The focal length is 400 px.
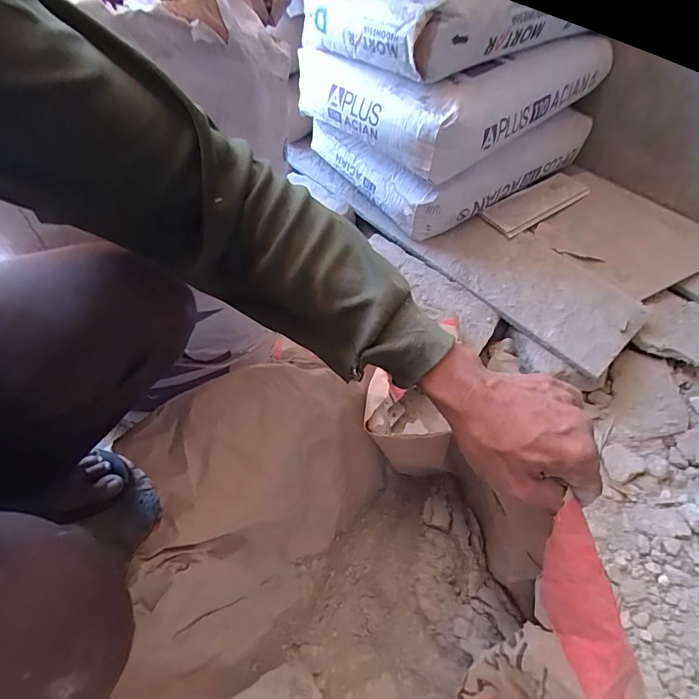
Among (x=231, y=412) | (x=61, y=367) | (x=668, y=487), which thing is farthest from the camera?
(x=668, y=487)

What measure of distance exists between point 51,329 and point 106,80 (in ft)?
0.652

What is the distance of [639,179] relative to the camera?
1050 millimetres

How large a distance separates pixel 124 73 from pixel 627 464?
2.657ft

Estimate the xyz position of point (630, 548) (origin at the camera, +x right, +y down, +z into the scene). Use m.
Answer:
(0.419, 0.296, 0.603)

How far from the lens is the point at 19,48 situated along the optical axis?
0.180 metres

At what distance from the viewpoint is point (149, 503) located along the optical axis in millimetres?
613

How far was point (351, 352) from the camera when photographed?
0.291 meters

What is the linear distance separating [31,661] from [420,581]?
1.329ft

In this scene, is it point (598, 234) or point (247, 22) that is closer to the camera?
point (247, 22)

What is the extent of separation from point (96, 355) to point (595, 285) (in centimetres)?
80.3

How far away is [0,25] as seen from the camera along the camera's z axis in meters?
0.175

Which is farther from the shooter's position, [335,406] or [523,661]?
[335,406]

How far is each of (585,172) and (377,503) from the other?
0.977 meters

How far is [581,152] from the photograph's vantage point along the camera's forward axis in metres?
0.992

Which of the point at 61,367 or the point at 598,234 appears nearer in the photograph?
the point at 61,367

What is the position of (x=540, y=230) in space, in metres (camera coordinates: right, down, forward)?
(0.402, -0.251, 0.850)

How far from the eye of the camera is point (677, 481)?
0.653m

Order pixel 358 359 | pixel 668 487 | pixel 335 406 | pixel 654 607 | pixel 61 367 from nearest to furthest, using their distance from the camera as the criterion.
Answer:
pixel 358 359, pixel 61 367, pixel 335 406, pixel 654 607, pixel 668 487

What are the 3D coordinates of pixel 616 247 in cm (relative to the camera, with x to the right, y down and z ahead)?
(56.1, -21.4, 84.9)

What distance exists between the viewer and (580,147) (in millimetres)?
983

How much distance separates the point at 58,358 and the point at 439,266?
0.651 metres

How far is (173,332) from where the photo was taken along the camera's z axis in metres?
0.358
